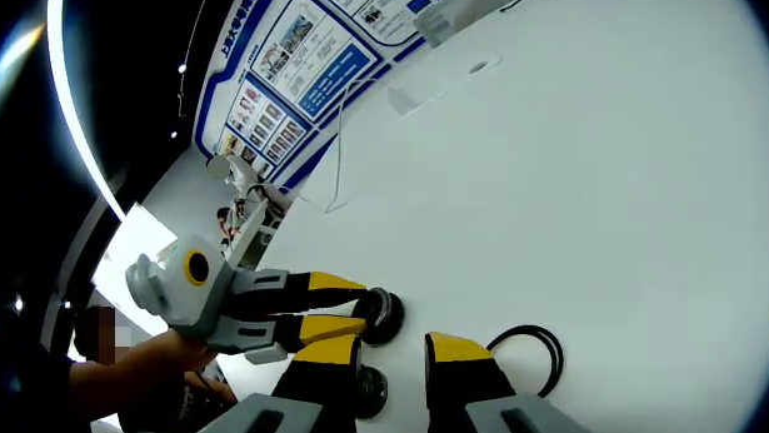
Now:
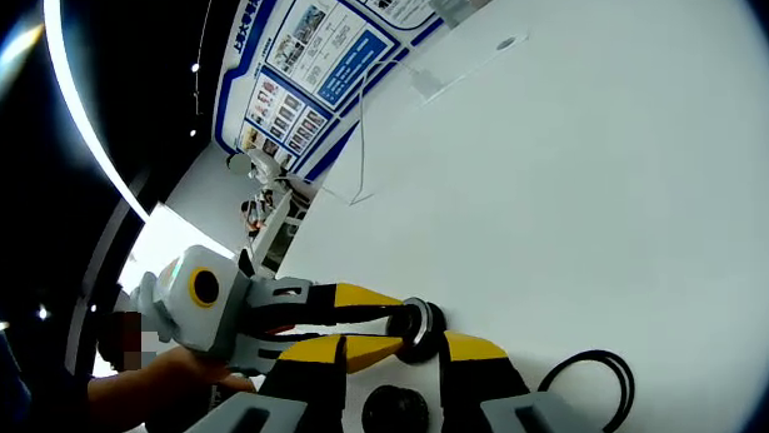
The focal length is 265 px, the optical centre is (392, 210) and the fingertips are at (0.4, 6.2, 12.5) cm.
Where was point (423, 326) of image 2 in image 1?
[383, 311]
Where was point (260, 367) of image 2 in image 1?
[240, 343]
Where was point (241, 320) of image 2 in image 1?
[225, 304]
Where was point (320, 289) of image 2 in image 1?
[296, 277]
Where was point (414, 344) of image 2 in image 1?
[375, 326]
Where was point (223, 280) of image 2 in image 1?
[212, 265]
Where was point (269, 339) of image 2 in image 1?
[249, 320]
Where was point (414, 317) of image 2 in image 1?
[376, 303]
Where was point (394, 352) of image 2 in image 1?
[358, 333]
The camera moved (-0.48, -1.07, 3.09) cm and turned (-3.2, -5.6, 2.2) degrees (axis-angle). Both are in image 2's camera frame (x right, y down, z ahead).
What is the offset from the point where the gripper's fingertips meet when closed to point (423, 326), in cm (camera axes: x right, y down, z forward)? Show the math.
In image 1: (383, 311)
Lens distortion: too large to triangulate
Depth ~ 14.8 cm
Right of the camera ~ 1.8 cm
Down from the camera ~ 7.0 cm
From the fingertips = (right, down, depth) - fingertips = (1.8, 7.0, 14.8) - (0.4, 6.2, 12.5) = (1.4, 0.8, 2.3) cm
Between the fingers? no
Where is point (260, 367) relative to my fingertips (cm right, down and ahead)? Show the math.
In image 1: (240, 343)
Lens distortion: too large to triangulate
Depth ~ 13.5 cm
Right of the camera ~ -8.6 cm
Down from the camera ~ 10.2 cm
From the fingertips = (right, down, depth) - fingertips = (-8.6, 10.2, 13.5) - (0.4, 6.2, 12.5) = (-9.0, 4.0, 1.0) cm
Between the fingers? no
